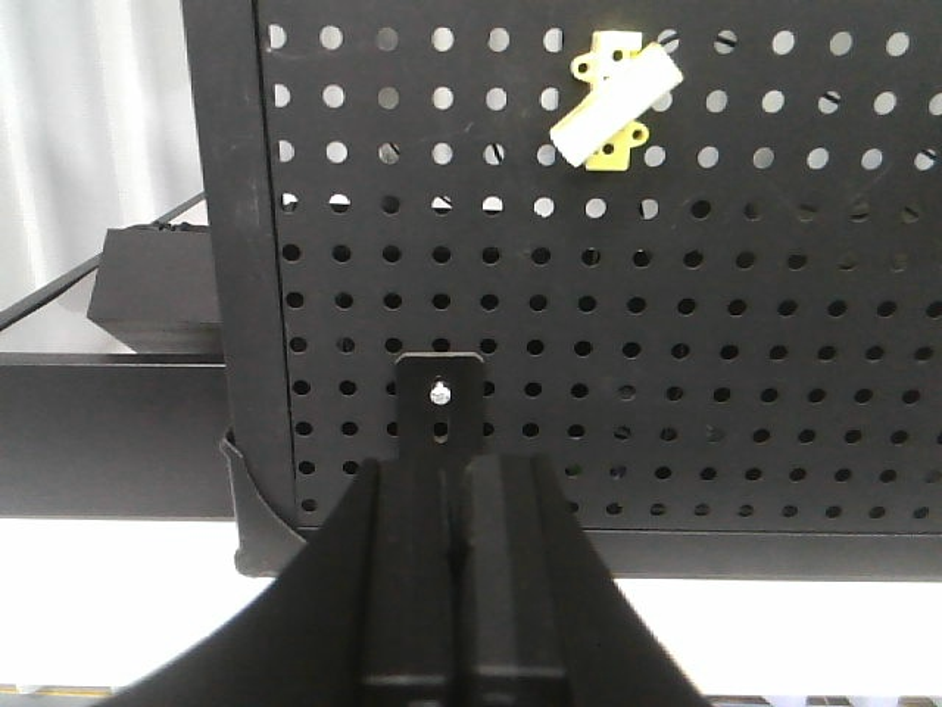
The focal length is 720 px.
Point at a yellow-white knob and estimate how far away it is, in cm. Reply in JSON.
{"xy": [615, 99], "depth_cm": 19.6}
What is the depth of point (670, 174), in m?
0.22
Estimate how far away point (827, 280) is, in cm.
23.0
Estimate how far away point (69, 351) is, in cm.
29.7
